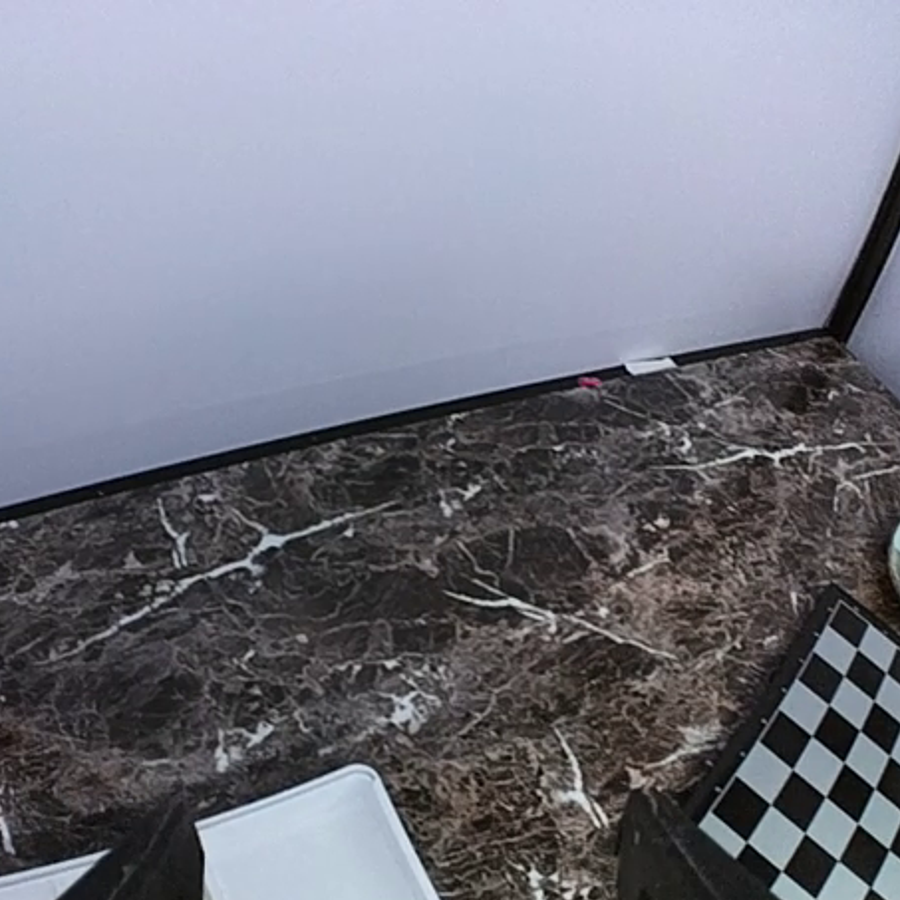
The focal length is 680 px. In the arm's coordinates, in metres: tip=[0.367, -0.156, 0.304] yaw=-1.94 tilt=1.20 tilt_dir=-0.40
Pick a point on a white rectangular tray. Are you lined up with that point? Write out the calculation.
White rectangular tray: at (316, 873)
Going straight down, the gripper lands: below the picture
Error right in the picture ~ -0.029 m
Error up in the picture ~ 0.053 m
Picture right, in the arm's axes = (cos(yaw), sin(yaw)) = (cos(-1.94), sin(-1.94)) = (-0.361, -0.933)
Picture up, in the arm's axes = (-sin(yaw), cos(yaw)) = (0.933, -0.361)
Move = error right * picture right + error up * picture up = -0.029 * (-0.361, -0.933) + 0.053 * (0.933, -0.361) = (0.060, 0.008) m
New position = tip + move = (0.367, -0.156) + (0.060, 0.008) = (0.427, -0.148) m
Distance to move = sqrt(0.060**2 + 0.008**2) = 0.061 m
Lined up (within 0.02 m)? 0.061 >= 0.02, so no
